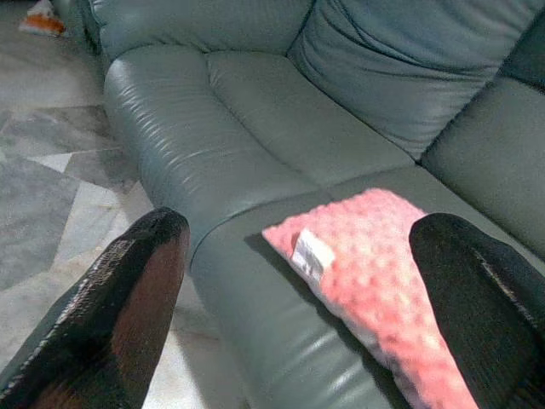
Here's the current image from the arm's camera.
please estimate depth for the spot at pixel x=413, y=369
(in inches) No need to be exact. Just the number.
13
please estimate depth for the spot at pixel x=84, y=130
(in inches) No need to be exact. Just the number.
49
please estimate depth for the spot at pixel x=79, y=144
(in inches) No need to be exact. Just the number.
47
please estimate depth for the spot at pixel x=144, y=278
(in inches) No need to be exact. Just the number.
3
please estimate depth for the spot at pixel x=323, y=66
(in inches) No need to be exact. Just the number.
35
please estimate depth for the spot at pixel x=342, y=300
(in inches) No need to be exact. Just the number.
14
